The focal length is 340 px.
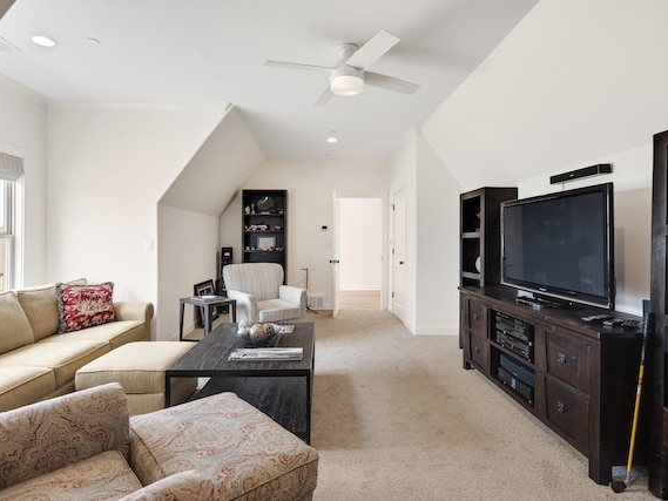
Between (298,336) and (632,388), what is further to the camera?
(298,336)

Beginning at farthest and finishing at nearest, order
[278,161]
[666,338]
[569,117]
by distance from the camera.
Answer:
[278,161]
[569,117]
[666,338]

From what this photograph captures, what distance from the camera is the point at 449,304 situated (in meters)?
4.25

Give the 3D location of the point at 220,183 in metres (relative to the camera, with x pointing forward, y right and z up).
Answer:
(4.67, -1.56, 0.92)

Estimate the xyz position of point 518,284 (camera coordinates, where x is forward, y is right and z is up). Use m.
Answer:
(2.66, 1.45, -0.27)

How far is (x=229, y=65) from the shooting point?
2693 millimetres

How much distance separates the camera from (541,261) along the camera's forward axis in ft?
7.88

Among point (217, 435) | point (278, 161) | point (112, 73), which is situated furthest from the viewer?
point (278, 161)

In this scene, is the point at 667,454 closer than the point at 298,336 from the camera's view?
Yes

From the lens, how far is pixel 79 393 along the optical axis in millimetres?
1183

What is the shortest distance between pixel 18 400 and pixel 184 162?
8.14ft

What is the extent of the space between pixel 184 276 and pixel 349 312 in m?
2.61

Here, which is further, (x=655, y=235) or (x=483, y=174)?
(x=483, y=174)

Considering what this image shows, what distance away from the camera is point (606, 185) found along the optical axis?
186cm

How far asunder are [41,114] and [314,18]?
3.09 metres

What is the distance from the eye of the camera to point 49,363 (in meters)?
2.11

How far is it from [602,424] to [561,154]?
188 cm

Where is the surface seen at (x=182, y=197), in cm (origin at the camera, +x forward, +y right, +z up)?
(401, -178, 62)

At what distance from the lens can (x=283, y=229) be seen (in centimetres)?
566

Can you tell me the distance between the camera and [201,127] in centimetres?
359

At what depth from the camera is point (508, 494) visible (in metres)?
1.57

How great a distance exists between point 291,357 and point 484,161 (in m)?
2.80

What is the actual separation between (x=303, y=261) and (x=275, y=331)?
128 inches
